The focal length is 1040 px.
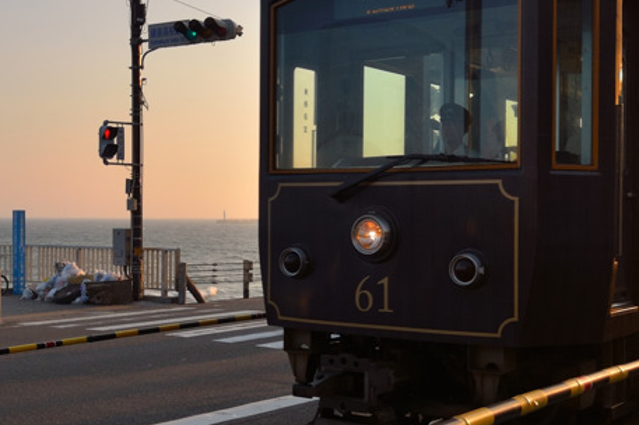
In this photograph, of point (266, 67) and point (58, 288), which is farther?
point (58, 288)

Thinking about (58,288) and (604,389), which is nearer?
(604,389)

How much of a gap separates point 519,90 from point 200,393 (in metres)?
5.70

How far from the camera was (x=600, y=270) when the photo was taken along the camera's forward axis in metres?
5.81

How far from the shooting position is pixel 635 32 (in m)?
6.31

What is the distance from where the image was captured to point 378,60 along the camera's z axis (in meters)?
6.06

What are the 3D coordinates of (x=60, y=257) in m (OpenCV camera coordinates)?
(-6.07, 1.07, 24.76)

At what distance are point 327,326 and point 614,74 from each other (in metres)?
2.22

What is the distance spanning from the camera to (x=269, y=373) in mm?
11614

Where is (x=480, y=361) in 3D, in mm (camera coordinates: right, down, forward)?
(895, 826, 5778)

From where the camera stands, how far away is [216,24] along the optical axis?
2023 centimetres

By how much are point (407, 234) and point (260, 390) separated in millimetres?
4904

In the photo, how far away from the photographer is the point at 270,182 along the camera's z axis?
661 centimetres

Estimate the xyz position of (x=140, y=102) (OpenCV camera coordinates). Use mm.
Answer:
(-3869, -2381, 22757)

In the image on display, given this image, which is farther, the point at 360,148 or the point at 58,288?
the point at 58,288

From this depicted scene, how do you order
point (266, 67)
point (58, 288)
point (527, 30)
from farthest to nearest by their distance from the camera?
1. point (58, 288)
2. point (266, 67)
3. point (527, 30)

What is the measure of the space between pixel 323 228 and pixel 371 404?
108cm

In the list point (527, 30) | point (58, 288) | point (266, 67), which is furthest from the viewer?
point (58, 288)

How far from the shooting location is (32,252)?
24492 mm

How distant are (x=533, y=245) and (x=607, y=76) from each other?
3.64ft

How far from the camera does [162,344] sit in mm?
14260

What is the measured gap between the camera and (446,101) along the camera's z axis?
587 cm

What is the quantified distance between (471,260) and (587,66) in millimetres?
1284
